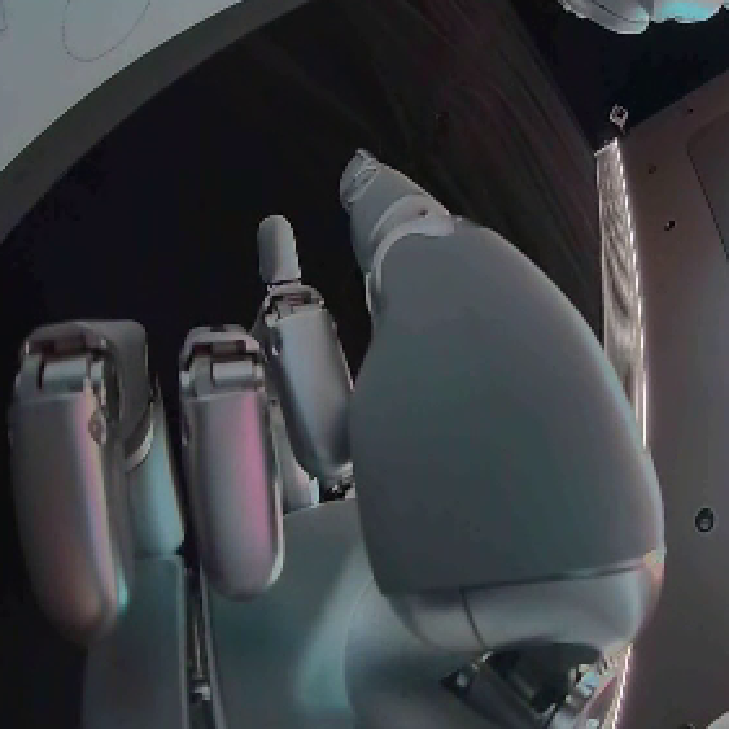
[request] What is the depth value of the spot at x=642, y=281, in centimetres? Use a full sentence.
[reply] Measured from the camera, the spot at x=642, y=281 is 143.3 centimetres away.
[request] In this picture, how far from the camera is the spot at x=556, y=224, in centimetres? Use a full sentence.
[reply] The camera is separated from the spot at x=556, y=224 by 140.5 centimetres.
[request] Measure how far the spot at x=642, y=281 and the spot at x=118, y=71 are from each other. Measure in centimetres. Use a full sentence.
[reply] The distance from the spot at x=642, y=281 to the spot at x=118, y=71 is 204.3 centimetres.
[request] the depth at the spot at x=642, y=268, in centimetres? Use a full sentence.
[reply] From the viewpoint of this photo, the spot at x=642, y=268 is 146.5 centimetres away.
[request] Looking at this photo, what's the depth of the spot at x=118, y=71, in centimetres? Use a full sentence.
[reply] The estimated depth of the spot at x=118, y=71 from the camera is 17.4 centimetres.
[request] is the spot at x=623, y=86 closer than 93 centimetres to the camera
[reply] no
